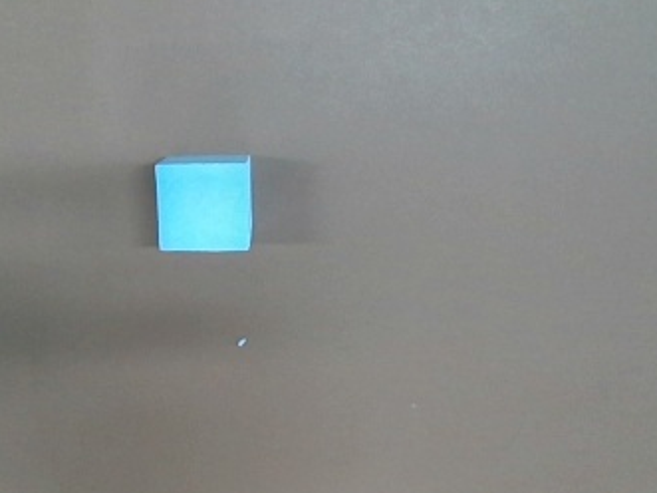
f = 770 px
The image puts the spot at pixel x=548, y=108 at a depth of 56.7cm.
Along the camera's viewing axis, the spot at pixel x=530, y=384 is 61.0cm out.
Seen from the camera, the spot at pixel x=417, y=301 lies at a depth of 59.1cm.
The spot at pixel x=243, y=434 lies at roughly 60.6cm from the camera.
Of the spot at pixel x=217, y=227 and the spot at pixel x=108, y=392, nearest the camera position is the spot at pixel x=217, y=227.
